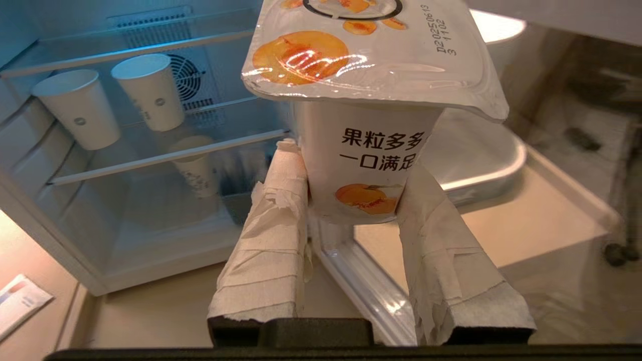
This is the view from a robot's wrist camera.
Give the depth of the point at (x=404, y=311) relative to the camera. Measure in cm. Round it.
38 cm from the camera.
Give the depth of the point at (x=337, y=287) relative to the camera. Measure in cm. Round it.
49 cm from the camera.
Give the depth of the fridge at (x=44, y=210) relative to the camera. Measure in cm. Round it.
39 cm from the camera.
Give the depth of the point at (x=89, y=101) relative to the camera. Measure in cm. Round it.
41 cm from the camera.
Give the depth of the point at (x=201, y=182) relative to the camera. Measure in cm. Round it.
55 cm from the camera.
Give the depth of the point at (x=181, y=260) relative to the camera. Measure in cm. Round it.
49 cm from the camera.
